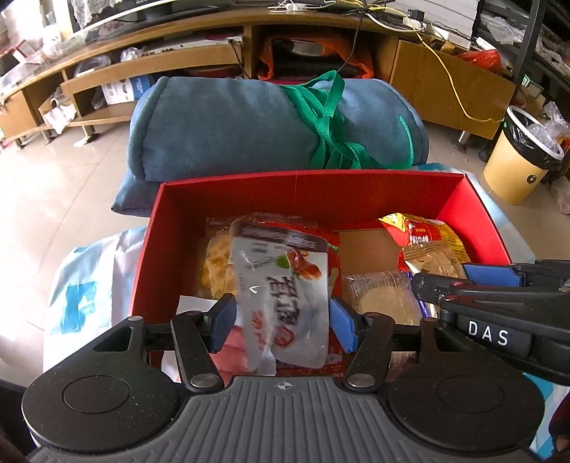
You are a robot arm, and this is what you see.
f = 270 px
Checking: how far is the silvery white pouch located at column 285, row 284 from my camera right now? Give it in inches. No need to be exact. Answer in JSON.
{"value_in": 6}

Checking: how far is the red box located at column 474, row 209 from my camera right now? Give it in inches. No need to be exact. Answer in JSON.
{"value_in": 8}

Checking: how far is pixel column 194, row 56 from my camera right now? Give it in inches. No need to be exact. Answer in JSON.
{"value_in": 22}

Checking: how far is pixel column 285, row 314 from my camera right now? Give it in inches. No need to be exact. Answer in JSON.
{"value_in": 6}

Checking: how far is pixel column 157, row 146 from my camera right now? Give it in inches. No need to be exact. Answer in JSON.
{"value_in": 8}

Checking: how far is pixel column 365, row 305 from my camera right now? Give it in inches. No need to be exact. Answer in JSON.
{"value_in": 7}

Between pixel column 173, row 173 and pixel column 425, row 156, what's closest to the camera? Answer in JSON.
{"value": "pixel column 173, row 173"}

